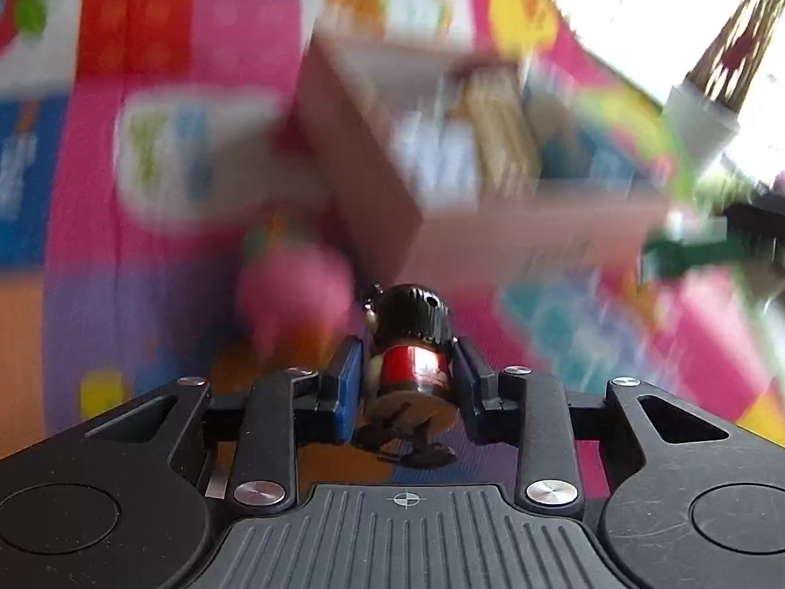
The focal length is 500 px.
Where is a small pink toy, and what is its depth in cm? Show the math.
Location: (298, 289)
Endpoints: (238, 277), (346, 327)
Size in pixels = √((346 − 238)² + (327 − 277)²) = 119 px
Physical size ≈ 4.9 cm
Depth = focal length × physical size / size in pixels = 500 × 4.9 / 119 = 20.6 cm
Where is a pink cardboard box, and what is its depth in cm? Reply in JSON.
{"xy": [567, 226], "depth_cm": 25.5}
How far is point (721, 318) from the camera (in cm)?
32.1
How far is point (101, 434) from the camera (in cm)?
6.9
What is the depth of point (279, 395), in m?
0.088
